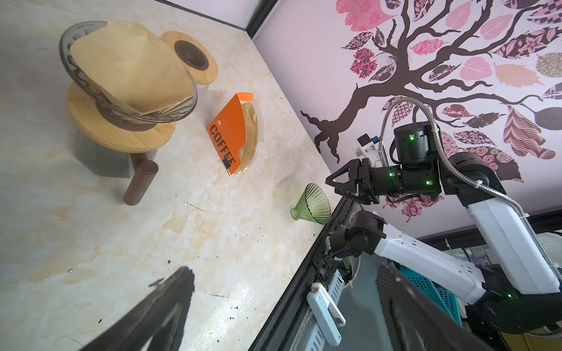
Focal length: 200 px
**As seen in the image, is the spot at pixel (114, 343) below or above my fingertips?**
The spot at pixel (114, 343) appears below the fingertips in the image.

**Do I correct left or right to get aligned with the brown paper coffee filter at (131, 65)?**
With respect to the fingers, the brown paper coffee filter at (131, 65) is located on the left.

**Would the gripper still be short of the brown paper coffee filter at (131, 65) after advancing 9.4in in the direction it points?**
Nope

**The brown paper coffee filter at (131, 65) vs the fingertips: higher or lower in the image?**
The brown paper coffee filter at (131, 65) is higher in the image.

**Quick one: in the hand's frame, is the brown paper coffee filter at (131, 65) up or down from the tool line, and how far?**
The TCP, moving up or down in the end effector's frame to center on the brown paper coffee filter at (131, 65), needs to go 3.3in up.

